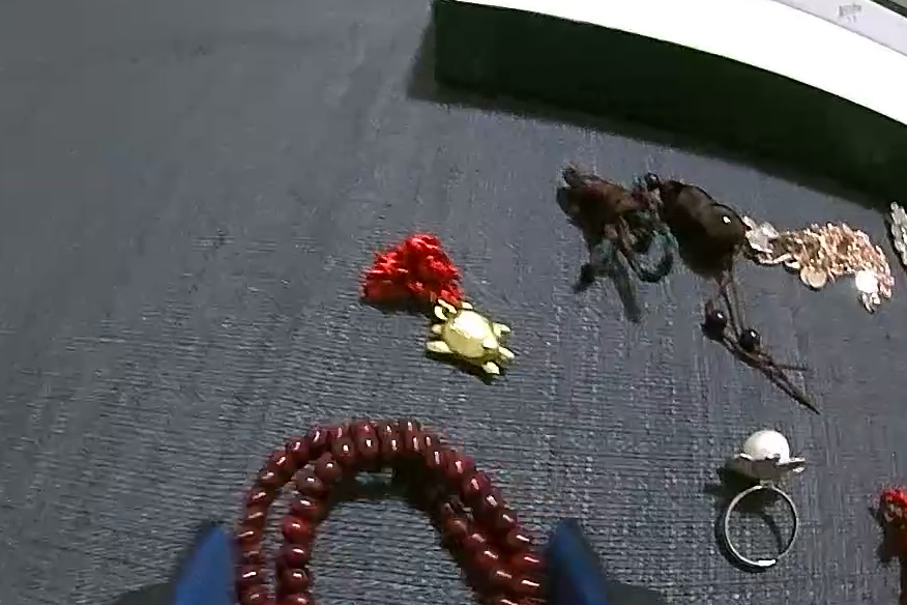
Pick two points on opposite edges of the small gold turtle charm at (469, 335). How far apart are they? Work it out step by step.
True span ≈ 1.9 cm
Endpoints: (434, 322), (511, 351)
Apparent span = sqrt((511 - 434)^2 + (351 - 322)^2) = 82 px
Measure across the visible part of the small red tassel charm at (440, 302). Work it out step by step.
True span ≈ 4.0 cm
Endpoints: (381, 252), (509, 361)
Apparent span = sqrt((509 - 381)^2 + (361 - 252)^2) = 168 px
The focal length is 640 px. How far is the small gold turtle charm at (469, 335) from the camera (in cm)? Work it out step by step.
Depth = focal length * true span / apparent span = 640 * 1.9 / 82 = 14.8 cm
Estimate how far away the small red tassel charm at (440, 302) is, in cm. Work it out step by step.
Depth = focal length * true span / apparent span = 640 * 4.0 / 168 = 15.2 cm
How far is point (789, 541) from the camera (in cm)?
12.2
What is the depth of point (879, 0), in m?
0.27
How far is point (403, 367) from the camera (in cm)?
14.7
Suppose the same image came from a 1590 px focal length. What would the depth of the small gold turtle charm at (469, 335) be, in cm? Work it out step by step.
Depth = focal length * true span / apparent span = 1590 * 1.9 / 82 = 36.8 cm
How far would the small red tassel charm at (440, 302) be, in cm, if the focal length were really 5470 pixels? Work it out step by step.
Depth = focal length * true span / apparent span = 5470 * 4.0 / 168 = 130.2 cm
